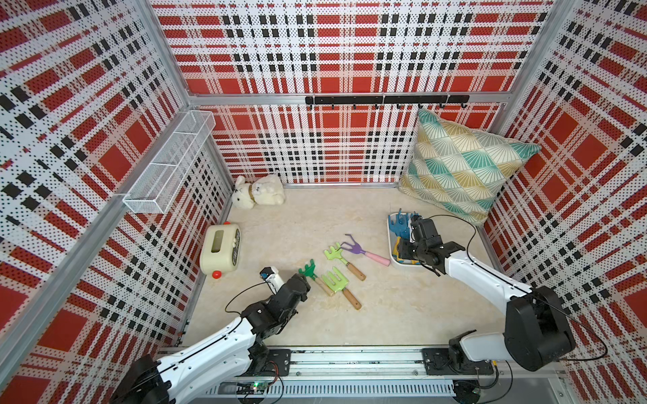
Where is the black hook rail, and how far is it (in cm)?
(441, 99), 90.9 cm
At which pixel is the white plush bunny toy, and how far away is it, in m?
(269, 189), 1.067 m
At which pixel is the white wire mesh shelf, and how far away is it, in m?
(153, 191), 0.699 m
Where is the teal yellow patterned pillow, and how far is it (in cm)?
(456, 170), 93.6 cm
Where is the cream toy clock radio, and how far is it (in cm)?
(220, 247), 90.0 cm
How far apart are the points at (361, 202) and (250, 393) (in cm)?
82.0
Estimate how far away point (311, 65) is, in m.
0.844
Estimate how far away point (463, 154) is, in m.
0.904
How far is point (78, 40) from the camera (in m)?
0.547
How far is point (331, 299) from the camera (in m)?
0.878
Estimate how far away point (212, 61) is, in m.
0.827
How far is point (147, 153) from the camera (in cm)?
73.5
